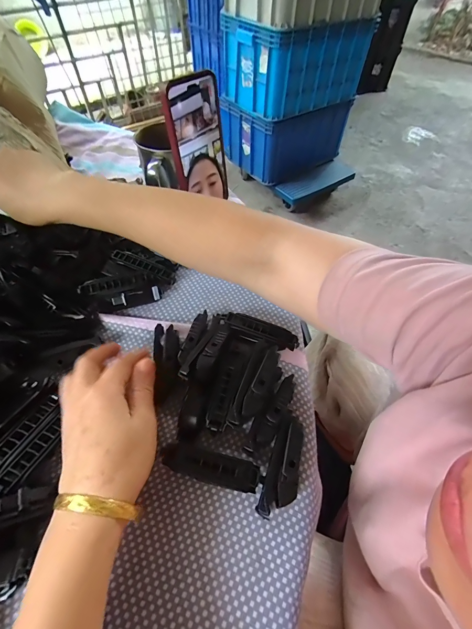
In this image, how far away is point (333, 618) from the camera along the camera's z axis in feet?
0.802

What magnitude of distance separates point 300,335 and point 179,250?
0.509 feet

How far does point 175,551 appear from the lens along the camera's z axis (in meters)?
0.213

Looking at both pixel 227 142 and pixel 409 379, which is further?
pixel 227 142

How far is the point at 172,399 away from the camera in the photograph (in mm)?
276

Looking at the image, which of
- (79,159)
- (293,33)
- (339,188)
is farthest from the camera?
(339,188)

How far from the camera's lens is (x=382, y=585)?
23.9 centimetres

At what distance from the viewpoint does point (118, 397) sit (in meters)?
0.212

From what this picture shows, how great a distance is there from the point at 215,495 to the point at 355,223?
177.5cm

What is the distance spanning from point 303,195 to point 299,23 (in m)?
0.723

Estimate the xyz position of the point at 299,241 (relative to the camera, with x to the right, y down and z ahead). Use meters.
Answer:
(0.054, -0.062, 0.253)

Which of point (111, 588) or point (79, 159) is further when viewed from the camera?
point (79, 159)

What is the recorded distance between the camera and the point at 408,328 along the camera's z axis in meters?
0.199

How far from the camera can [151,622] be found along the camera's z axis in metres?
0.192

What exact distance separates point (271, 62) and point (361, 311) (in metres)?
1.474

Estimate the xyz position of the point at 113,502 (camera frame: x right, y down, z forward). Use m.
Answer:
(-0.073, 0.112, 0.176)

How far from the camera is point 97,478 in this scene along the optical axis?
7.01 inches

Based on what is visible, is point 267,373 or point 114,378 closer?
point 114,378

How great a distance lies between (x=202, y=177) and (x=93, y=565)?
0.403 meters

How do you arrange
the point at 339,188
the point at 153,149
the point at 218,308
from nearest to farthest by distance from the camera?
the point at 218,308, the point at 153,149, the point at 339,188

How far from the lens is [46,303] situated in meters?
0.312

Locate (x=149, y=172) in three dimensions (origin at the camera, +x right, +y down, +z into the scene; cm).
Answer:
(-10.8, -17.9, 37.3)

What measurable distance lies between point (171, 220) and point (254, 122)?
1.509 meters
